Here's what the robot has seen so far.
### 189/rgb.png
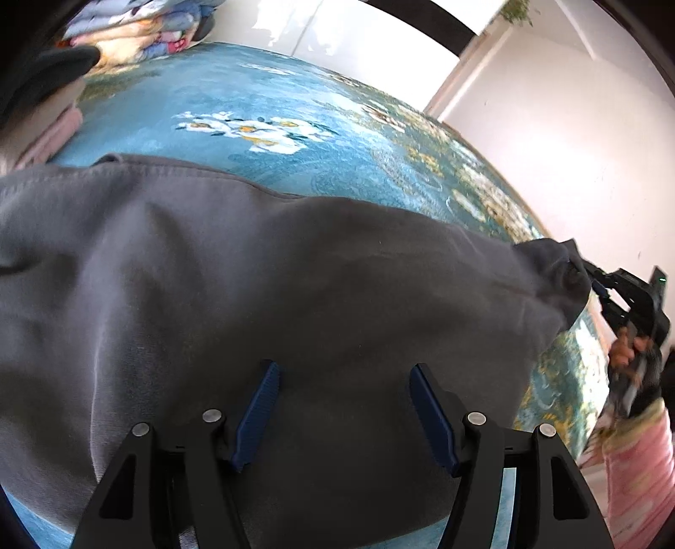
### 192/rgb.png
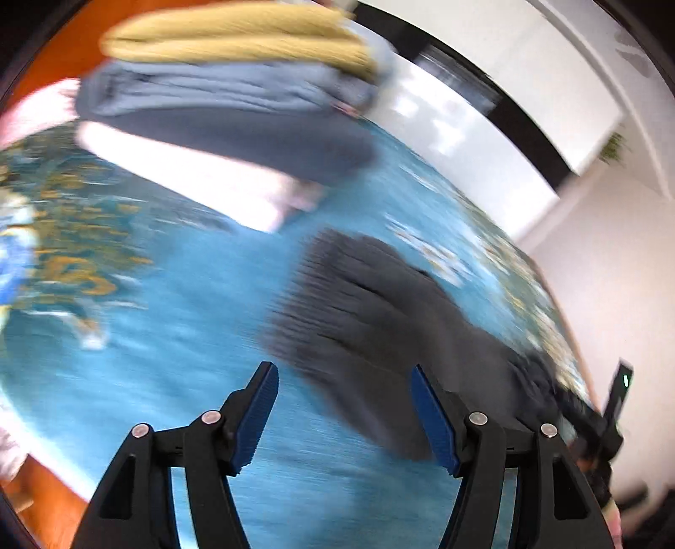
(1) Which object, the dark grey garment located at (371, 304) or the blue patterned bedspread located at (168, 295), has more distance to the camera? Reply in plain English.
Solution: Between the dark grey garment located at (371, 304) and the blue patterned bedspread located at (168, 295), the more distant from the lens is the dark grey garment.
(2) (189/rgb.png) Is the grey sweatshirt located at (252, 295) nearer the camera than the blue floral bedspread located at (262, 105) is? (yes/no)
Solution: yes
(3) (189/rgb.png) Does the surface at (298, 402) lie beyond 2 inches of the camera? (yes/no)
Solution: yes
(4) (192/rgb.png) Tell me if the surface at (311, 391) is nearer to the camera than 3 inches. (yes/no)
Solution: no
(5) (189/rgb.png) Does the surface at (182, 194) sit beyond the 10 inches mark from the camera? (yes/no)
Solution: no
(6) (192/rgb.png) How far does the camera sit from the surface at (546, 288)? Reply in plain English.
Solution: Seen from the camera, the surface at (546, 288) lies at a depth of 52 inches.
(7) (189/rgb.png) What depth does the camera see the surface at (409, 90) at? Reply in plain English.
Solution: The image puts the surface at (409, 90) at a depth of 53 inches.
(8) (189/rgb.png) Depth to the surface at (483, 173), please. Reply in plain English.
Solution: The z-distance from the camera to the surface at (483, 173) is 30 inches.
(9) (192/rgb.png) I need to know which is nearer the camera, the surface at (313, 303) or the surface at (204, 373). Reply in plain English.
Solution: Of the surface at (313, 303) and the surface at (204, 373), the shallower in depth is the surface at (204, 373).
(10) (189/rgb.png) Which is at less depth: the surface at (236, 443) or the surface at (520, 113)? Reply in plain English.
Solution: When the surface at (236, 443) and the surface at (520, 113) are compared by distance to the camera, the closer is the surface at (236, 443).
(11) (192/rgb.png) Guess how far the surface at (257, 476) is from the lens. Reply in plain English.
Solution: The distance between the lens and the surface at (257, 476) is 5 inches.
